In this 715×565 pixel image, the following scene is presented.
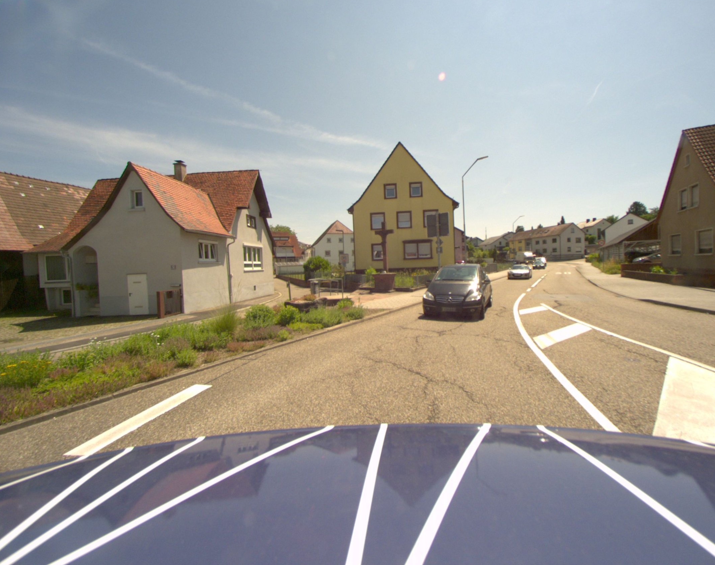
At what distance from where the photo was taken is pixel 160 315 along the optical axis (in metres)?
14.2

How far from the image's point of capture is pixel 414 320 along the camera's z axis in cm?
932

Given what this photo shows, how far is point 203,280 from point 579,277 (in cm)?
2951

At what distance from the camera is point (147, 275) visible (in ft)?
51.8

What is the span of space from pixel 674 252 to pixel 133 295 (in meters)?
32.7

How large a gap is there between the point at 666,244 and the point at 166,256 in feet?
102

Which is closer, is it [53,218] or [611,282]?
[611,282]

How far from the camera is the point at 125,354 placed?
5319 mm

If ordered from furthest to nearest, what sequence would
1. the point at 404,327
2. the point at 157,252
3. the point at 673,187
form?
the point at 673,187 → the point at 157,252 → the point at 404,327

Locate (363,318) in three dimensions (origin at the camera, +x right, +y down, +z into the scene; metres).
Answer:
(0.24, 1.01, 8.72)

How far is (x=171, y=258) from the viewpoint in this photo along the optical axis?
1549 cm

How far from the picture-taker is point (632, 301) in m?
11.7

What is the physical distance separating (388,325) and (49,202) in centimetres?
2786

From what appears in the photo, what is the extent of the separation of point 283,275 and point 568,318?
182 feet

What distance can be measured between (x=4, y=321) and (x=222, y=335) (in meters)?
18.5

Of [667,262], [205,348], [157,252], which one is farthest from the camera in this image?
[667,262]

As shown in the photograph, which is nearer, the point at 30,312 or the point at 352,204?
the point at 30,312

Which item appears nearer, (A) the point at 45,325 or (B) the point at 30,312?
(A) the point at 45,325

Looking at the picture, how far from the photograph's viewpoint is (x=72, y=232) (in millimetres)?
21063

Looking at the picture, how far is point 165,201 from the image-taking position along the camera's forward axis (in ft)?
52.0

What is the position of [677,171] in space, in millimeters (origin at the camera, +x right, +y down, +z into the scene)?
(20823, -7182, 17651)

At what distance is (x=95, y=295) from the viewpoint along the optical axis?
57.0 feet

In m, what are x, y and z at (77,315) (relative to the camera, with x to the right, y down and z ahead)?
(-13.85, 1.59, 16.72)
